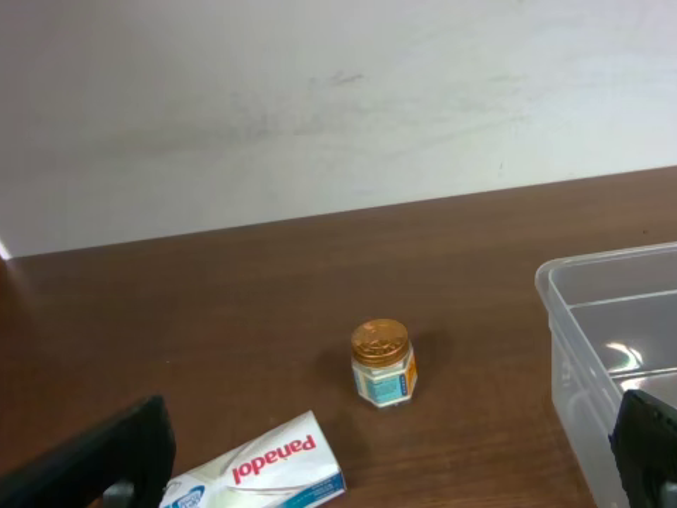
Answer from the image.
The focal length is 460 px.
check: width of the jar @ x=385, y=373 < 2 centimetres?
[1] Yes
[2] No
[2] No
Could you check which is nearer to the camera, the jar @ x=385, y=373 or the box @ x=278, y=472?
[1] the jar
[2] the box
[2] the box
